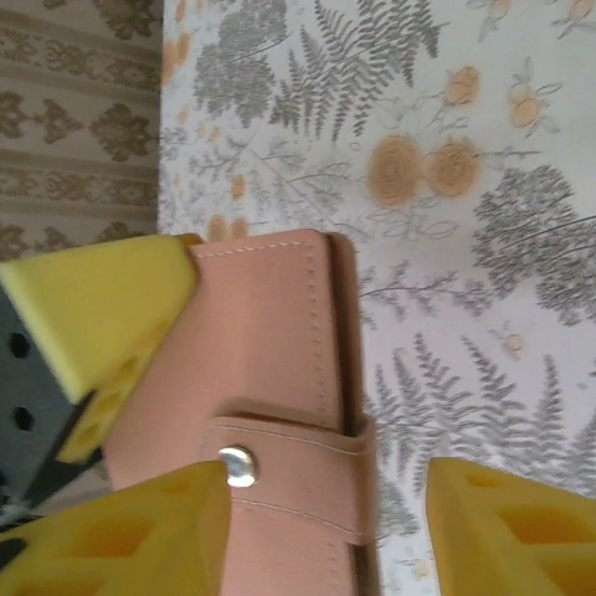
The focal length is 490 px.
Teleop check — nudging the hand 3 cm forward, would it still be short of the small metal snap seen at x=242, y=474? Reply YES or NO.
NO.
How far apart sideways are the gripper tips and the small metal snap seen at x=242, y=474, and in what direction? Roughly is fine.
Left 2 cm.
